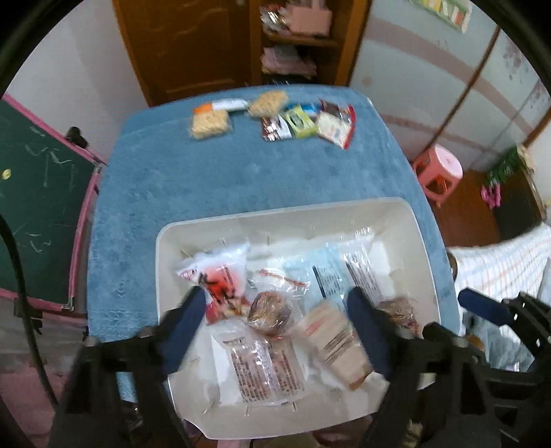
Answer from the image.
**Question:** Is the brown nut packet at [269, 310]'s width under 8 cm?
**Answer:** Yes.

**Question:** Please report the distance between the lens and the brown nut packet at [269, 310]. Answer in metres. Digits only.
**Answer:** 0.227

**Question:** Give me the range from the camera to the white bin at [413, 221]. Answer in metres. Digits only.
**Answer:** 0.230

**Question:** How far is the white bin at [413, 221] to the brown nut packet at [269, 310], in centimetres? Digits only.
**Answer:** 21.2

